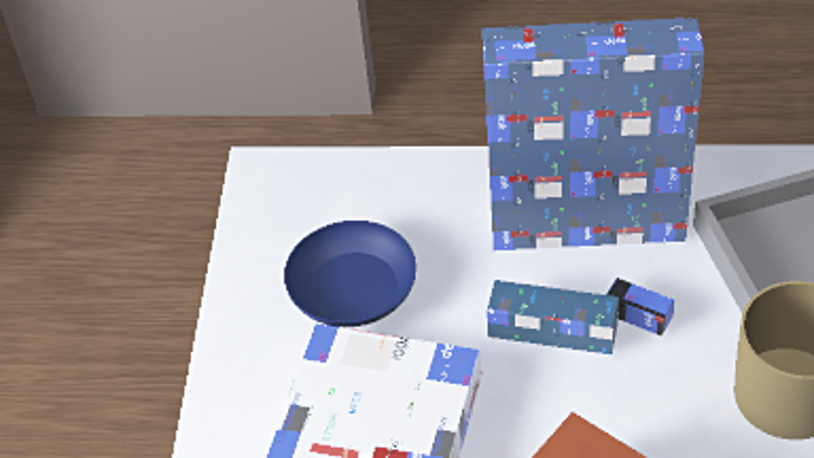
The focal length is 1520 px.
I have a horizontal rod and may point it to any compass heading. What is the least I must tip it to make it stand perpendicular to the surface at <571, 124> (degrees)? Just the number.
0

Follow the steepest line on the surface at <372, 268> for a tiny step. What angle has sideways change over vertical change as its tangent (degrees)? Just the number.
89

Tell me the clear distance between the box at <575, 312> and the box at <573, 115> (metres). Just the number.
0.06

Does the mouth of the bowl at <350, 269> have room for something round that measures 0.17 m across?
nope

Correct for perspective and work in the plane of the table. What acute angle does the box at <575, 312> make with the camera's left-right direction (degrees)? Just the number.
14

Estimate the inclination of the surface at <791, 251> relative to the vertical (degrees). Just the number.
90

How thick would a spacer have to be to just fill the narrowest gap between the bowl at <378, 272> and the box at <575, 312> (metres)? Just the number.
0.07

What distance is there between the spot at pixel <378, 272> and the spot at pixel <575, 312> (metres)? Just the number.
0.19

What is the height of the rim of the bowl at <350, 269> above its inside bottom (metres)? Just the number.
0.02

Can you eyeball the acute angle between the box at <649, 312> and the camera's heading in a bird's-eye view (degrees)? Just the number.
55

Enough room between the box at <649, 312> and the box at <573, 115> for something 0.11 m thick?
nope

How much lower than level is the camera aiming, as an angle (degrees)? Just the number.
49

